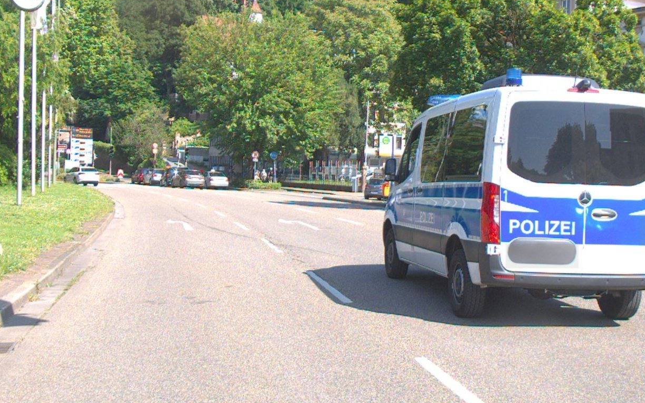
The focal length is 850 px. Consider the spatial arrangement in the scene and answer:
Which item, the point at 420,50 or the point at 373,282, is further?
the point at 420,50

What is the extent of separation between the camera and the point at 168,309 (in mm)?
9291

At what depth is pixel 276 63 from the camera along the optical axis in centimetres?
6817

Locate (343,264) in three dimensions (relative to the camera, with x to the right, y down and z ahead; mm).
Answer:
(327, 953, 13485)

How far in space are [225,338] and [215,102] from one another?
64.3 metres

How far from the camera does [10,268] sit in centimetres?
1132

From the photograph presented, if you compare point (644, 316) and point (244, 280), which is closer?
point (644, 316)

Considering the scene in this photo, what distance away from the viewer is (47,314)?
29.1ft

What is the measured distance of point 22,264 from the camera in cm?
1185

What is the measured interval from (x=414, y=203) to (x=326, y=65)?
6684 centimetres

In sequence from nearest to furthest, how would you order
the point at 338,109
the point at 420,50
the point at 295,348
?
the point at 295,348
the point at 420,50
the point at 338,109

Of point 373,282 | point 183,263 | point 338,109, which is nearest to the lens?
point 373,282

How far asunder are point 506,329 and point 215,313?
3.02m

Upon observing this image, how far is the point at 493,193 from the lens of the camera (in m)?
8.28

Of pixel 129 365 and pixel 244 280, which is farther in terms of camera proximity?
pixel 244 280

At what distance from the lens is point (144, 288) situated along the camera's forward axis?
1089 cm

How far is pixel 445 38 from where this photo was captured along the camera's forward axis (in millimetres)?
33489

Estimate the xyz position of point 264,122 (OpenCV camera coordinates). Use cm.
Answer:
(-464, -599, 6769)

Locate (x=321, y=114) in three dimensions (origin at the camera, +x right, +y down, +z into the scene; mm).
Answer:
(-57, -7108, 73033)

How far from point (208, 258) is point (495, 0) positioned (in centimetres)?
2278

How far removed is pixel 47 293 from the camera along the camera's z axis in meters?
10.5

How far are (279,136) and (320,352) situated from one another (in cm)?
6485

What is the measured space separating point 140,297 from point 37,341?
2.62m
